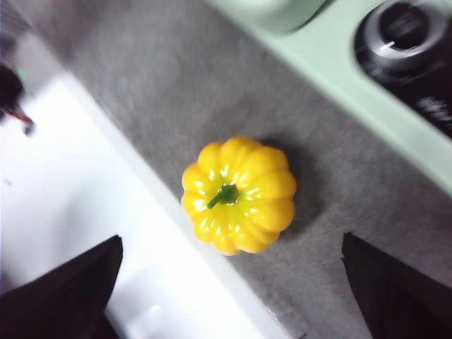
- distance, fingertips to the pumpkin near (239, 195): 3.3in
